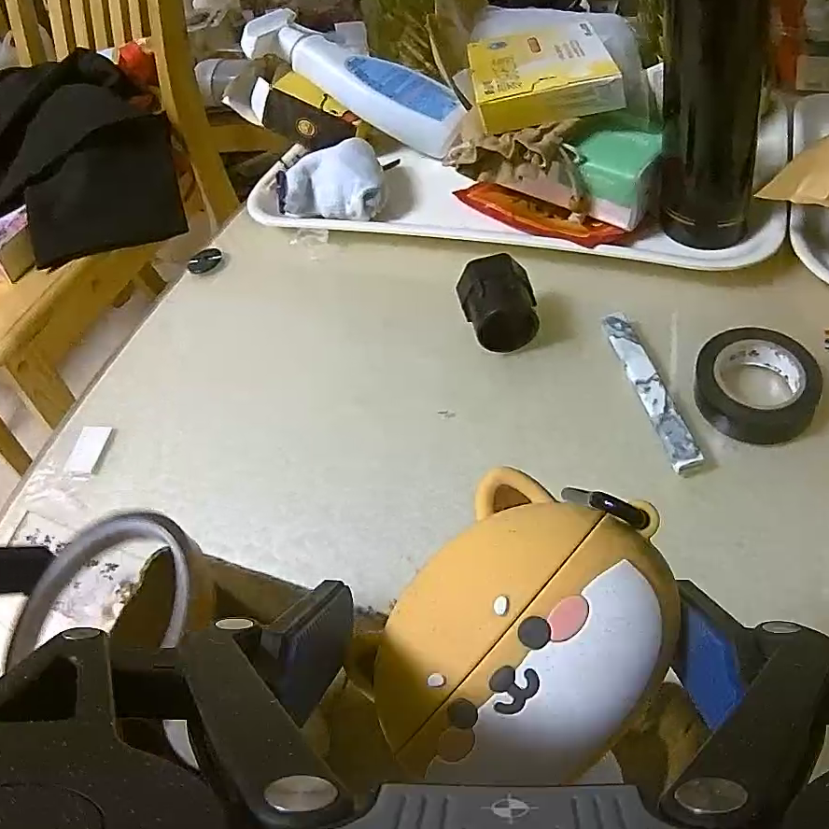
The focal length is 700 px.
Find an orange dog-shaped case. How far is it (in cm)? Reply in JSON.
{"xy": [524, 646], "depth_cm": 10.9}
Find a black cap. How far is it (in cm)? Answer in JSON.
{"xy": [496, 302], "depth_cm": 39.4}
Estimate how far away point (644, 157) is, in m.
0.43
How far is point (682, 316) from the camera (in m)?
0.42
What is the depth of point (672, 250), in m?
0.45
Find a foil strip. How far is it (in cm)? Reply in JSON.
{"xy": [652, 390], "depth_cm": 37.4}
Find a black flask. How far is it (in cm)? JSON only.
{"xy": [712, 70], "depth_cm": 35.6}
